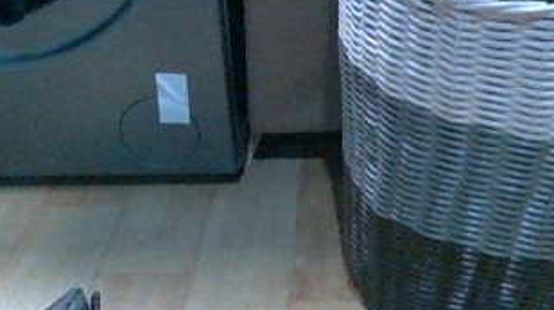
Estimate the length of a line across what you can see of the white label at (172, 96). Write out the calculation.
Physical size: about 6.9 cm
Endpoints: (171, 74), (175, 123)
Apparent size = sqrt((175 - 171)^2 + (123 - 74)^2) = 49 px
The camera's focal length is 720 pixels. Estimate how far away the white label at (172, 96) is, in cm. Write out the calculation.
Distance = focal length * physical size / apparent size = 720 * 6.9 / 49 = 101.4 cm
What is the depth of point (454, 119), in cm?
62.2
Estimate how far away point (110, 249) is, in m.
0.933
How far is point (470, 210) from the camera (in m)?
0.666
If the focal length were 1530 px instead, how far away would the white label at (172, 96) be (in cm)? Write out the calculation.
Distance = focal length * physical size / apparent size = 1530 * 6.9 / 49 = 215.4 cm
